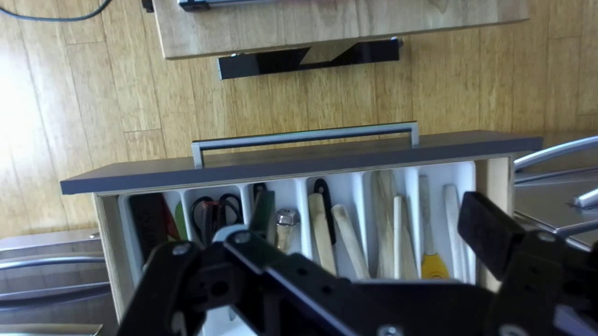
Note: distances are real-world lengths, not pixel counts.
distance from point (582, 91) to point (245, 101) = 1365 mm
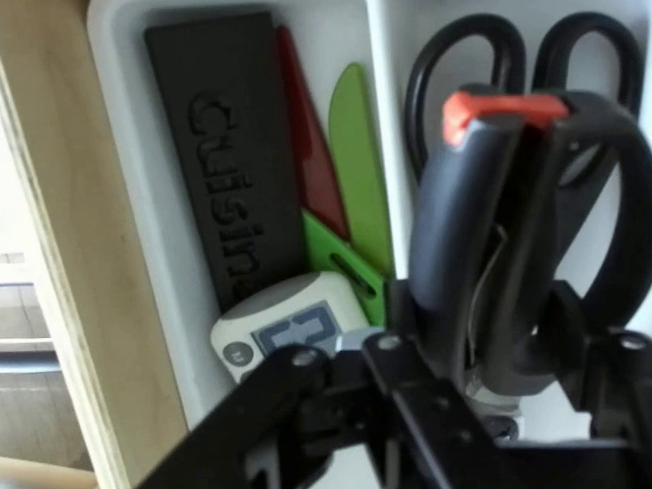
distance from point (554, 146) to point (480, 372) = 73 mm
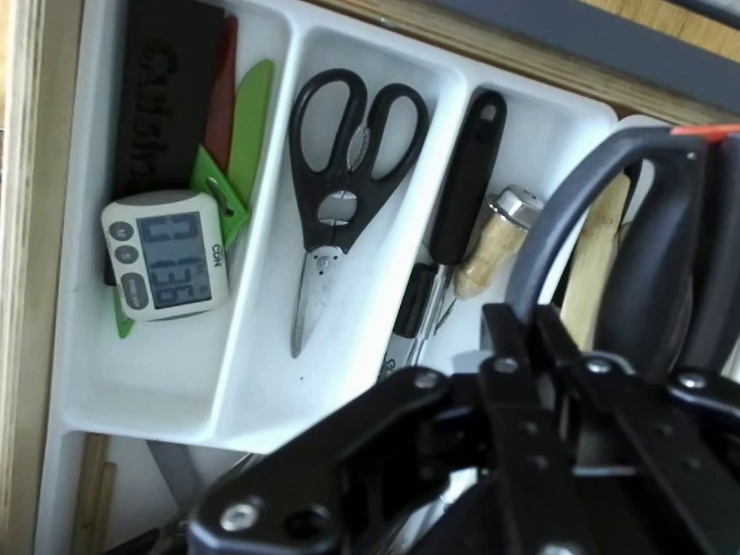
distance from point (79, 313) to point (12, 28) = 167 mm
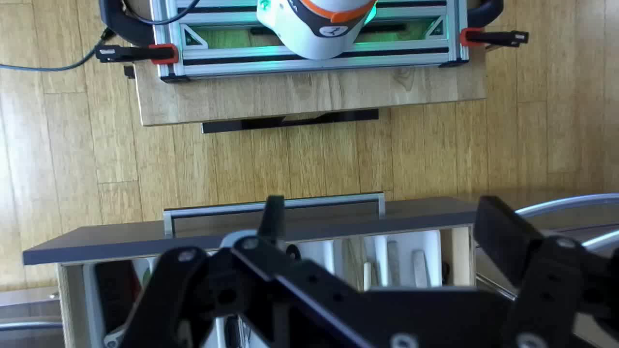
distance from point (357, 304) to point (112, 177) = 1437 mm
